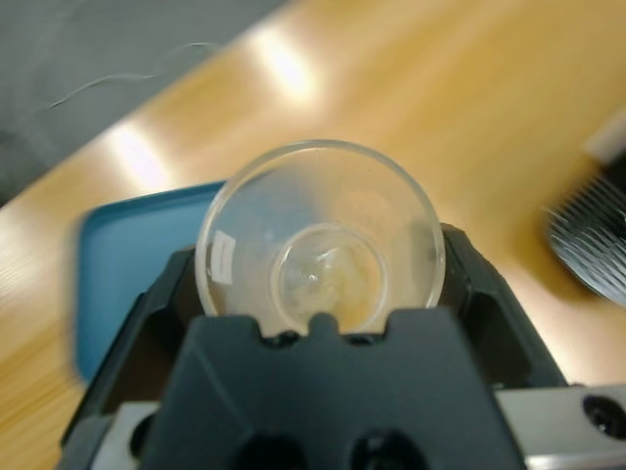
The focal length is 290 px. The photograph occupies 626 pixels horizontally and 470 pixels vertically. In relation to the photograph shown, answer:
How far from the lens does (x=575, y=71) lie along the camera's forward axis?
0.26 meters

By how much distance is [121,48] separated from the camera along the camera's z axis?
53.29 inches

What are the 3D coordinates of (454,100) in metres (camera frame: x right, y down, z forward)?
(0.124, -0.141, 0.267)

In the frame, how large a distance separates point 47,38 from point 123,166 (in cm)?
197.5

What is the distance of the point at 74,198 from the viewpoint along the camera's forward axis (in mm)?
289

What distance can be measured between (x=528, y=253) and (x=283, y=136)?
234mm

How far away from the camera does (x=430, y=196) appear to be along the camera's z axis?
24.8 centimetres

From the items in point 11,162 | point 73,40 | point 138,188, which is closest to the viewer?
point 138,188

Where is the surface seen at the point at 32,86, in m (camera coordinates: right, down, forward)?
(-1.412, -0.823, 1.368)

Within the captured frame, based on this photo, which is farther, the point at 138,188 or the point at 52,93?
the point at 52,93

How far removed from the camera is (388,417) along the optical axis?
0.138 feet

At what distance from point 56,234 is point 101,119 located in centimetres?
134.2

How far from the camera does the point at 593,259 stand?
198 mm

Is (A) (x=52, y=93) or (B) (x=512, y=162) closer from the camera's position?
(B) (x=512, y=162)

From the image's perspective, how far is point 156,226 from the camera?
0.878ft

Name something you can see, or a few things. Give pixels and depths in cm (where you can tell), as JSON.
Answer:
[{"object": "glass cup", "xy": [319, 211]}, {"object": "blue tray", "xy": [127, 264], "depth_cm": 26.2}]

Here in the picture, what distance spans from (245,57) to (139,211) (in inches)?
7.62

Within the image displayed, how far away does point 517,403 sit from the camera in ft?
0.16
